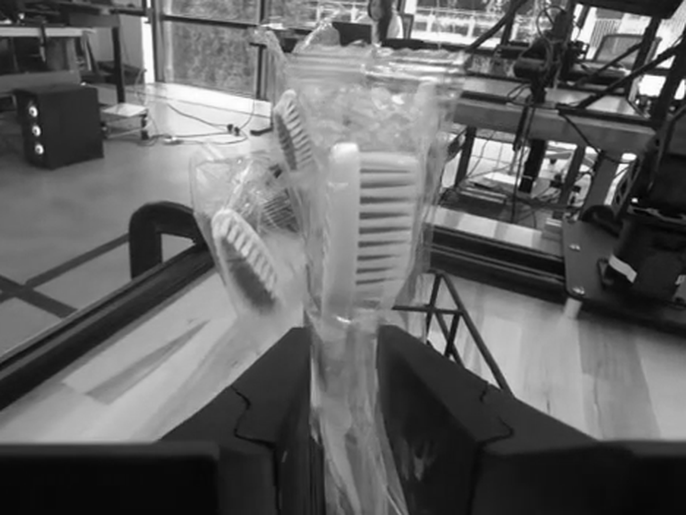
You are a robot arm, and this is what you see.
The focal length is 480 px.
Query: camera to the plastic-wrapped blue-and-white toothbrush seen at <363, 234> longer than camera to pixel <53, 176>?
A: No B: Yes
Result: A
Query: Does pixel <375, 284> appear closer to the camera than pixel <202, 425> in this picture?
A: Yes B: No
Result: B
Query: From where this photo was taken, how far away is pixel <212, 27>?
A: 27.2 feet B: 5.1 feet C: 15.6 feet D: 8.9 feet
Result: C
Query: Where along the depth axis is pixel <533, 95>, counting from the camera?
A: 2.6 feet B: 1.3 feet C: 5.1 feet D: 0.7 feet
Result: C
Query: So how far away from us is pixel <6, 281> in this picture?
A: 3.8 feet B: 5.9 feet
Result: B
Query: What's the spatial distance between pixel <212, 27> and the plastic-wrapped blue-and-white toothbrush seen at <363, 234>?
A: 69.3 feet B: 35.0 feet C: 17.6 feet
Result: C
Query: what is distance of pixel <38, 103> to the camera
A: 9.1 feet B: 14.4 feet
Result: A
